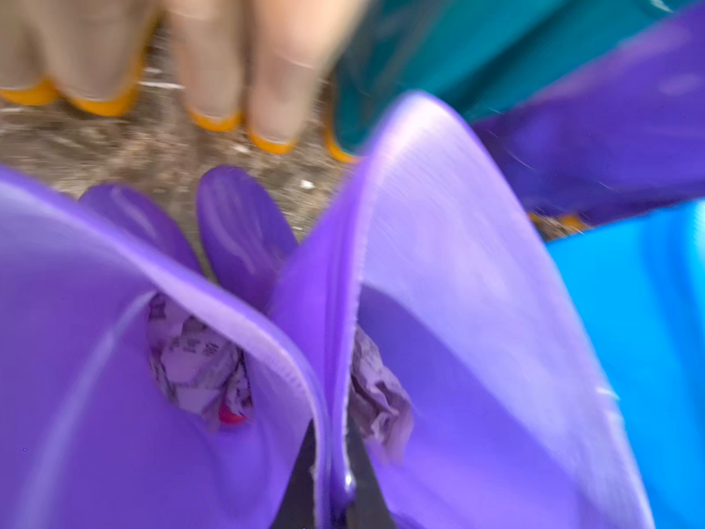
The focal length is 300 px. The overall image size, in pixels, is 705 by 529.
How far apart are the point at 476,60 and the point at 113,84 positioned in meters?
0.303

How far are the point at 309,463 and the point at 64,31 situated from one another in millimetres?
302

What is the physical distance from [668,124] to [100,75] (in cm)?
47.3

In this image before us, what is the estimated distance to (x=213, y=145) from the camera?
1.040 feet

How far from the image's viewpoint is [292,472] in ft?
0.229

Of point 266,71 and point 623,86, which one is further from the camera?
point 623,86

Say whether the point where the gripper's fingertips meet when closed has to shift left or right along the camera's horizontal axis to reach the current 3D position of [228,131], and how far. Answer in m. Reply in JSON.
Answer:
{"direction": "left", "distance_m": 0.134}

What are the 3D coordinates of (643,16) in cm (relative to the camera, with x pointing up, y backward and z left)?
(12.3, -16.9, -15.4)

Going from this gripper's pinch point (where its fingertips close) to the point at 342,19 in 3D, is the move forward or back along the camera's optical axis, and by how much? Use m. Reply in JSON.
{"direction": "forward", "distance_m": 0.081}

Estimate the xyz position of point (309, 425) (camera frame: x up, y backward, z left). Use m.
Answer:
(-0.042, -0.082, 0.012)

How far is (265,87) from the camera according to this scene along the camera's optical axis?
0.819 feet

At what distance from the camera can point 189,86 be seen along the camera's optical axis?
0.846 feet

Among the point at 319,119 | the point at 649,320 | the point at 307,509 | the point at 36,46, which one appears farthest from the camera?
the point at 319,119

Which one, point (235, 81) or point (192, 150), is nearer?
point (235, 81)

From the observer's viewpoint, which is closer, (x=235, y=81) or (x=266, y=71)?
(x=266, y=71)

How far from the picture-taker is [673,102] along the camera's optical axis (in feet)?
0.839

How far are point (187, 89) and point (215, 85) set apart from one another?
3.6cm

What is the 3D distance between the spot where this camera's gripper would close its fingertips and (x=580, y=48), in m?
0.249

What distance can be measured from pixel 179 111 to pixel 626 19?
364 mm

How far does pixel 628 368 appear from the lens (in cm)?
16.6

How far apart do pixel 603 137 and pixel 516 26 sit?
0.649 ft

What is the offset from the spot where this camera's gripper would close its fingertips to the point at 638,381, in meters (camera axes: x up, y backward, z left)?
(-0.006, -0.069, -0.154)

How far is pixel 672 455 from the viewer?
6.28 inches

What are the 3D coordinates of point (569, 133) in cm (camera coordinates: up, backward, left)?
(12.8, -32.5, -22.3)

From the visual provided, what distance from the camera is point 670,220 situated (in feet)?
0.496

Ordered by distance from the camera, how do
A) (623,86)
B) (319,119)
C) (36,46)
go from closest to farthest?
1. (36,46)
2. (623,86)
3. (319,119)

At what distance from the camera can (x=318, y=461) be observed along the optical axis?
2.67 inches
